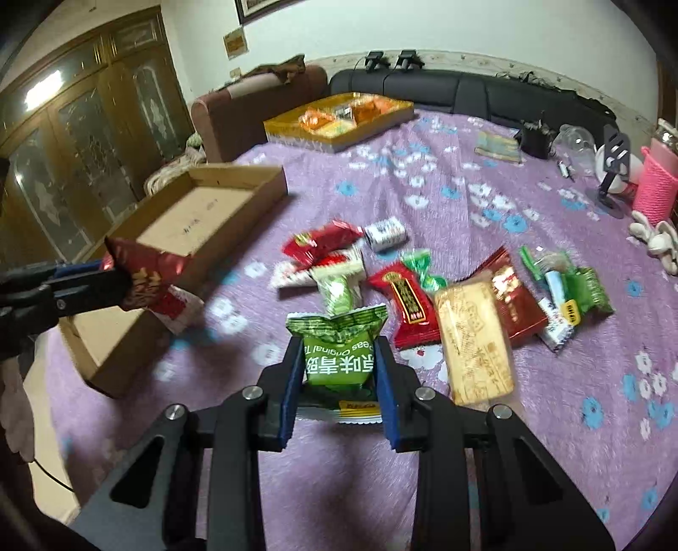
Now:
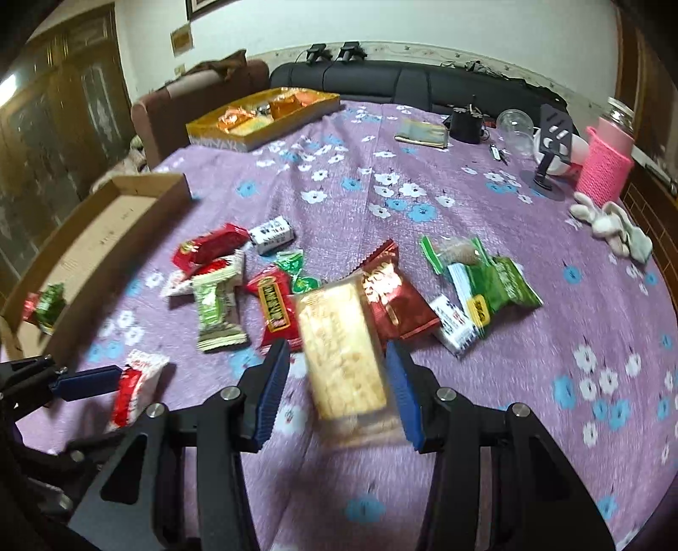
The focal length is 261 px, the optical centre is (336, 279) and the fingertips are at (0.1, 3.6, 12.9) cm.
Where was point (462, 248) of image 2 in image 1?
[556, 258]
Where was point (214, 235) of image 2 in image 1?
[328, 230]
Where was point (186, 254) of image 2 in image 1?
[302, 246]
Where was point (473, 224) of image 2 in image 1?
[556, 237]
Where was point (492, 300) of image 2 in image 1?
[582, 304]
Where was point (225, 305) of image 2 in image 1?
[355, 298]
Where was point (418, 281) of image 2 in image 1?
[526, 285]
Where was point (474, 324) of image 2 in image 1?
[569, 324]
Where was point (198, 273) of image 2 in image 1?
[316, 265]
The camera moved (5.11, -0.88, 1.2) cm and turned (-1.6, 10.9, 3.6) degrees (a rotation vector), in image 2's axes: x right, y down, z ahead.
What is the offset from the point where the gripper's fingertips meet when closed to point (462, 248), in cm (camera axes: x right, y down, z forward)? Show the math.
In image 1: (556, 258)
Lens distortion: too large to triangulate
Depth by eye ≈ 16.9 cm
Right of the camera ≈ 8.9 cm
Down from the camera ≈ -2.2 cm
Offset = (right, down, depth) - fingertips = (8.9, -2.2, 16.9) - (0.1, 3.6, 12.9) = (8.8, -5.8, 4.0) cm
Between the fingers? no
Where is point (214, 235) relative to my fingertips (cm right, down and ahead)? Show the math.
In image 1: (328, 230)
Lens distortion: too large to triangulate
Depth by eye ≈ 19.3 cm
Right of the camera ≈ -9.9 cm
Down from the camera ≈ -3.6 cm
Offset = (right, down, depth) - fingertips = (-9.9, -3.6, 19.3) - (0.1, 3.6, 12.9) = (-10.0, -7.2, 6.4) cm
Between the fingers? no
